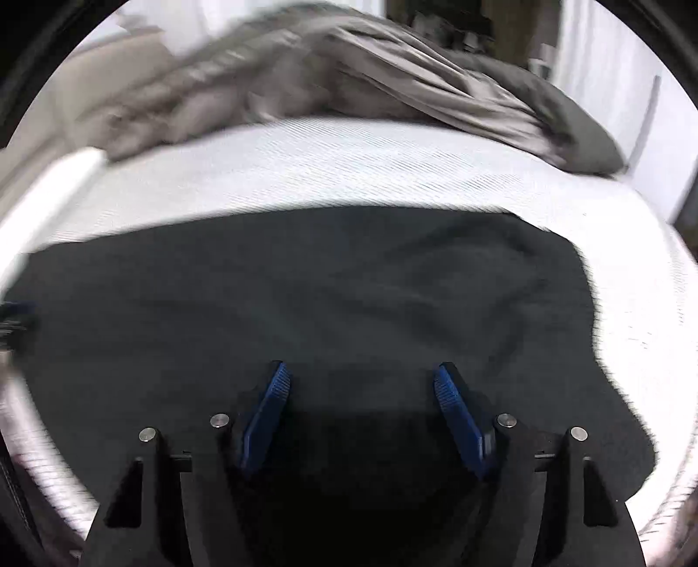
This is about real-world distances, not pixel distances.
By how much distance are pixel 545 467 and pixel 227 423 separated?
9.8 cm

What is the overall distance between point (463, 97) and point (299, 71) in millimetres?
402

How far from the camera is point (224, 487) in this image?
46 millimetres

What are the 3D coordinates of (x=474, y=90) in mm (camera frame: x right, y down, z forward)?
(298, -512, 477)

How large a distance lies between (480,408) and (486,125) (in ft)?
2.367

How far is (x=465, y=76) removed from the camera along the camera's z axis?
456 mm

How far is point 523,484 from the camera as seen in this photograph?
0.044m

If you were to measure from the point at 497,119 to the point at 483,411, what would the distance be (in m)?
0.743

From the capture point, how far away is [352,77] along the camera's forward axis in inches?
19.77

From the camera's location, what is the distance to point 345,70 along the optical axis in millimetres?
482

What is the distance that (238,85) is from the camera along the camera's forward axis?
0.465m

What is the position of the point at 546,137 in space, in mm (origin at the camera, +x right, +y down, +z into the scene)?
(527, -435, 502)

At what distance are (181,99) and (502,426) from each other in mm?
797

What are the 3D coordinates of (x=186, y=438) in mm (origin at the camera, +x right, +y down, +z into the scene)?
(-53, 45, 62)

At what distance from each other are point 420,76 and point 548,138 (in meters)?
0.393

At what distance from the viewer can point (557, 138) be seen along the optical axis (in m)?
0.473

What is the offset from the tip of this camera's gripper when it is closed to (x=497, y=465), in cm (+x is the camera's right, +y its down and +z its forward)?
(3.9, 1.1, -7.3)

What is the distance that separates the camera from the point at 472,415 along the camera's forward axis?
80mm

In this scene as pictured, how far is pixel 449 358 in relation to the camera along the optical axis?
0.419 feet
